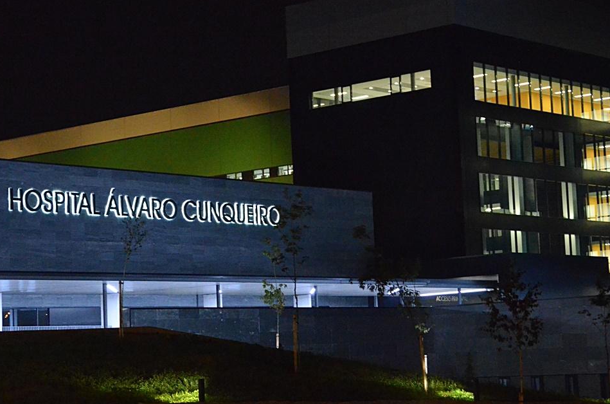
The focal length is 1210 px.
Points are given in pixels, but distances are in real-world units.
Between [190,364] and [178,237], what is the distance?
21144 millimetres

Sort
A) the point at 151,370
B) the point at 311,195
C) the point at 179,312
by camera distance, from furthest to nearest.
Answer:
the point at 311,195 > the point at 179,312 > the point at 151,370

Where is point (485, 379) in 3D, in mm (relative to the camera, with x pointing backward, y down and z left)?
(-57792, 8417, -8588)

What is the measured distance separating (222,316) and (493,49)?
34596 mm

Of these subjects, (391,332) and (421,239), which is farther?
(421,239)

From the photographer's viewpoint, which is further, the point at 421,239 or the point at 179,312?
the point at 421,239

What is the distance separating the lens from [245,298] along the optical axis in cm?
6878

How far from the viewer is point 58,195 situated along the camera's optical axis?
184 ft

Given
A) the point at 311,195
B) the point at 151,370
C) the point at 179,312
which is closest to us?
the point at 151,370

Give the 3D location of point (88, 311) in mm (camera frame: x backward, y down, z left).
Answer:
(-61295, 5509, 10893)

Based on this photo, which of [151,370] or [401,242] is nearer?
[151,370]

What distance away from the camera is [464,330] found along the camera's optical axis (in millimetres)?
58481

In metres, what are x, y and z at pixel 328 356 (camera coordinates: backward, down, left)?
(-54.03, 6.83, -1.06)

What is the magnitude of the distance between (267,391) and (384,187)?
133 ft

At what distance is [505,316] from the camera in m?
41.7

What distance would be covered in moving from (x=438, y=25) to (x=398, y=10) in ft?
10.2

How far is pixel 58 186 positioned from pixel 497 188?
31.7m

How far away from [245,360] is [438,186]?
3444cm

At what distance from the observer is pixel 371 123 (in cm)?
7794

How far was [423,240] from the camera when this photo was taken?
74981 millimetres

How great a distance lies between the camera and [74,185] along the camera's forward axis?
186 ft

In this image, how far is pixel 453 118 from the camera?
7476cm

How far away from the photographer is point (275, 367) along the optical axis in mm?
43880
